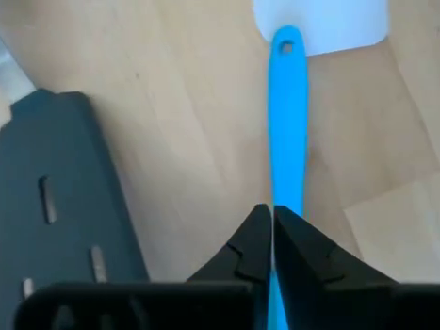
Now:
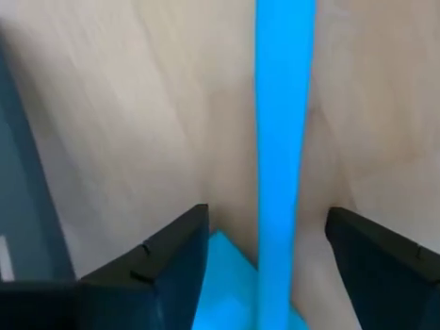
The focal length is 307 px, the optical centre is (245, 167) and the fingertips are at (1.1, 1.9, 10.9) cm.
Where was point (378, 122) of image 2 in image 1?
[363, 163]
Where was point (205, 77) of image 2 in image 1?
[234, 133]
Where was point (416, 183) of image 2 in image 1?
[396, 206]
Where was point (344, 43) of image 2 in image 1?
[329, 103]
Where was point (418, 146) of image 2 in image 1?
[394, 179]
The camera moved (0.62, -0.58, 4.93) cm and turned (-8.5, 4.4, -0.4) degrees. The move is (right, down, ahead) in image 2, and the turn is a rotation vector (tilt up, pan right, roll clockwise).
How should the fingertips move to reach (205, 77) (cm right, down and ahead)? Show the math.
In image 1: (234, 133)
Lens distortion: small
Corrected for the turn = (234, 133) rotated by (8.5, -4.4, 0.4) degrees = (210, 85)
Disparity in y = 85 - 77 = 8 px, too small to triangulate
Depth: about 9.4 cm
Right of the camera = (x - centre x) * depth / focal length = (205 - 245) * 9.4 / 307 = -1.2 cm
Down from the camera = (y - centre y) * depth / focal length = (77 - 167) * 9.4 / 307 = -2.8 cm
Offset = (right, down, depth) - fingertips = (-1.2, -2.8, 9.4) - (1.1, 1.9, 10.9) = (-2.3, -4.7, -1.5) cm
Between the fingers? no
